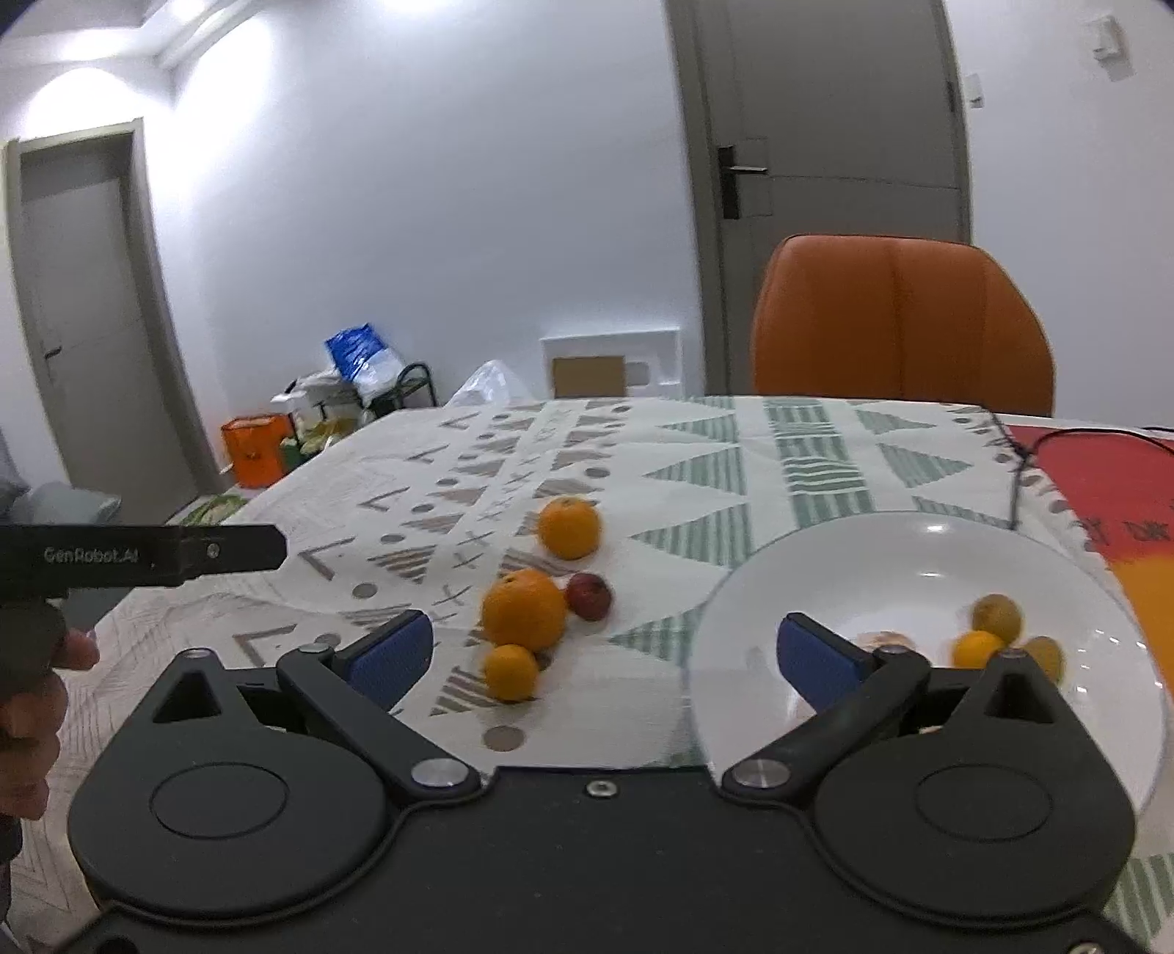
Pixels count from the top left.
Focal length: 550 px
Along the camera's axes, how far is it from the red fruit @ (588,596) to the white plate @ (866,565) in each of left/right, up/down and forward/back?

Right: 0.137 m; up: 0.016 m; back: 0.023 m

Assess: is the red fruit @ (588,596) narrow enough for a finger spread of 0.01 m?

No

